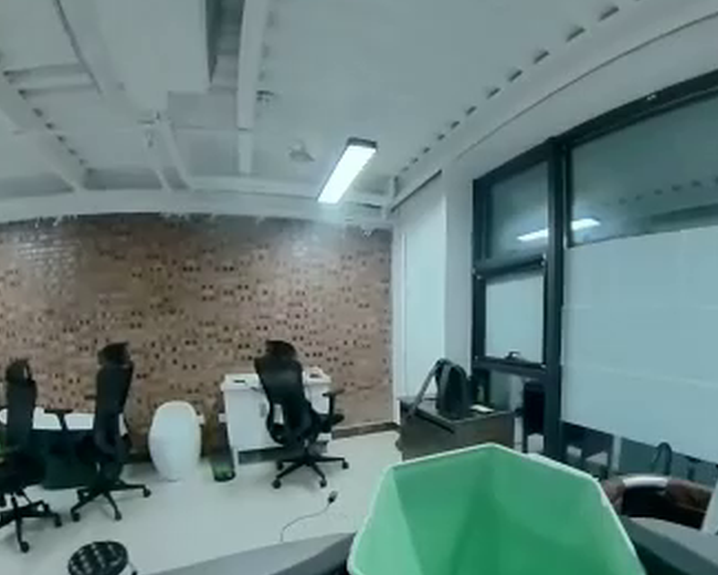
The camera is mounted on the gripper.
[request] Of the surface at x=458, y=100 and the surface at x=606, y=257, which is a longer way from the camera?
[reply] the surface at x=458, y=100
[request] Of the surface at x=414, y=315 and the surface at x=482, y=337, which is a longer way from the camera?
[reply] the surface at x=414, y=315
[request] Of the surface at x=476, y=366 and the surface at x=628, y=89, which is a longer way from the camera?
[reply] the surface at x=476, y=366
[request] Depth of the surface at x=299, y=328 from the viewer?
[reply] approx. 3.86 m
